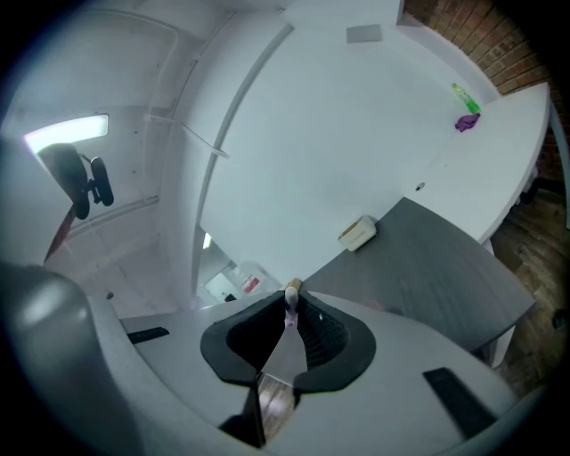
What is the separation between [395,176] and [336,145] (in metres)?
0.37

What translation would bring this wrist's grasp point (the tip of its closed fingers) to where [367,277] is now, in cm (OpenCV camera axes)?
(32.3, 15.7, 37.4)

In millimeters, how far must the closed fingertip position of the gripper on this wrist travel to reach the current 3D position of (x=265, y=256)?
1104

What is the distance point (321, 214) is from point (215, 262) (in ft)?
8.50

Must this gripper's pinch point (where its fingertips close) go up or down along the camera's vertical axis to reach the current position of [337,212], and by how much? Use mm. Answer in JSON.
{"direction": "up", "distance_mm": 136}

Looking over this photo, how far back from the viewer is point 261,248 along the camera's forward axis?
45.10 inches

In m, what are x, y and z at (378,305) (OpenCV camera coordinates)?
(0.274, 0.243, 0.330)

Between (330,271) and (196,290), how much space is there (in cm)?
305.4

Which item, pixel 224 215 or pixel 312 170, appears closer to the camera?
pixel 312 170

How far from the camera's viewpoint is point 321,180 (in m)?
0.77

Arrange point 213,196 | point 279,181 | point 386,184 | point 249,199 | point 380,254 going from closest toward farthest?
1. point 380,254
2. point 386,184
3. point 279,181
4. point 249,199
5. point 213,196

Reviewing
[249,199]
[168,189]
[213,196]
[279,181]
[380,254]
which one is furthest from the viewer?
[168,189]

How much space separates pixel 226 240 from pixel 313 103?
1.34m

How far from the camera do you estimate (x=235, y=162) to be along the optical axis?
932 mm

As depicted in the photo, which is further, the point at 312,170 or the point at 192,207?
the point at 192,207

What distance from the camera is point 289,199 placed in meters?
0.89

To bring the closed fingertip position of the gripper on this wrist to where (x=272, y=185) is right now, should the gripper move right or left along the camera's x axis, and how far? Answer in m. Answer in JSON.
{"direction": "left", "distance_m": 0.106}

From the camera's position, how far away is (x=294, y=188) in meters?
0.85

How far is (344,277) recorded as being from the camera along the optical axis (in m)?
0.63

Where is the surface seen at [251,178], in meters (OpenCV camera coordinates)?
(-0.277, -0.346, 0.933)

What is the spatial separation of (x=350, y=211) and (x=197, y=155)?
1.34 metres

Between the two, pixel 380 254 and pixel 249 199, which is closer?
pixel 380 254

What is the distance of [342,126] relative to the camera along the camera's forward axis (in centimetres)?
60.5

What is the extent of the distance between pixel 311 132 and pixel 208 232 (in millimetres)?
1394

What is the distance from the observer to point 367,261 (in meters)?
0.56

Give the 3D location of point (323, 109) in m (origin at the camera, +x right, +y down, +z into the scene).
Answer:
(0.191, -0.652, 0.597)

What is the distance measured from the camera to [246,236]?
3.818 feet
